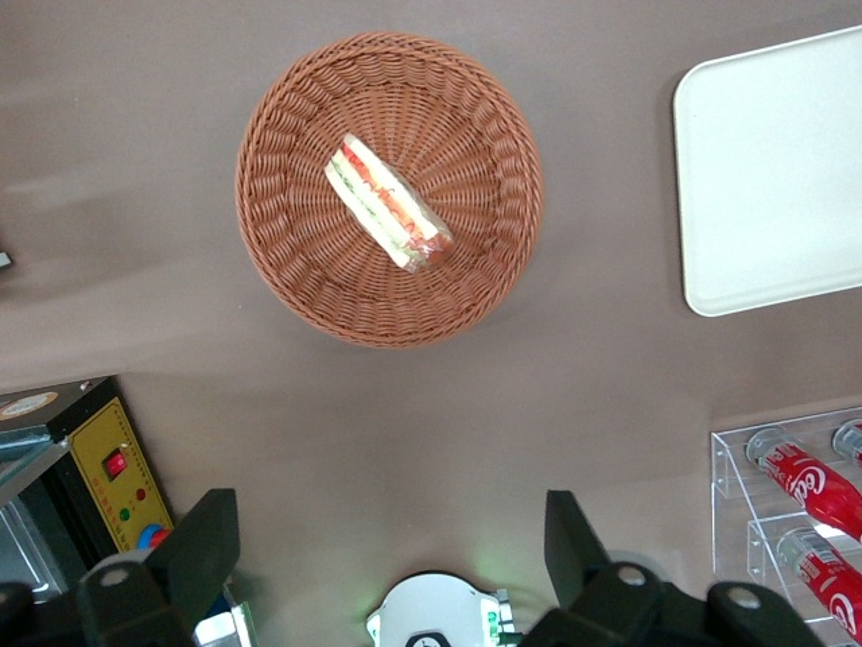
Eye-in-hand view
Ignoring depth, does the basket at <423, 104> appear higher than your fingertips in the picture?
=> yes
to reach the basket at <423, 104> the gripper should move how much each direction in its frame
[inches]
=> right by 0.1, up by 8.4, forward by 15.2
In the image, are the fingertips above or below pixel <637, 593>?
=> above
